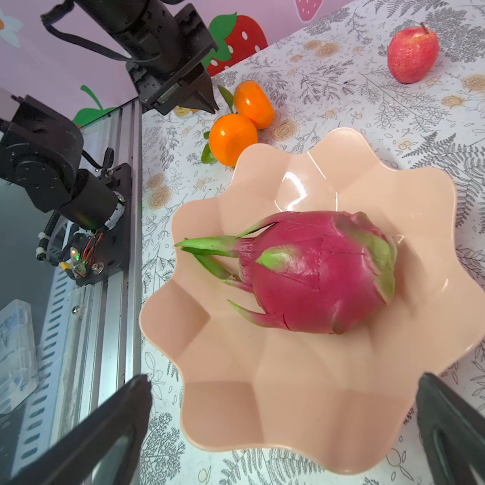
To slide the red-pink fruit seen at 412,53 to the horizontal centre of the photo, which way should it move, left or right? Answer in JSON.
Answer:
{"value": "left"}
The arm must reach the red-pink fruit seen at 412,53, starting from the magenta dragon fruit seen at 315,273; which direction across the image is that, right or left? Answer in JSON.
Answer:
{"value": "right"}
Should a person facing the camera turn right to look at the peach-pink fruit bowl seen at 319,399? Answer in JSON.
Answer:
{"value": "no"}
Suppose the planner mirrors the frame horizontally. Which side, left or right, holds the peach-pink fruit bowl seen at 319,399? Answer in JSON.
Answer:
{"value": "left"}
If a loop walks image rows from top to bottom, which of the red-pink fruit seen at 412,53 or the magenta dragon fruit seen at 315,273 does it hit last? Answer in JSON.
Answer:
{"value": "the magenta dragon fruit"}
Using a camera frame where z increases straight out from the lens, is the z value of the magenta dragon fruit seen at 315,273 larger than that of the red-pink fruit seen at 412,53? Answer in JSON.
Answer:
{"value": "no"}
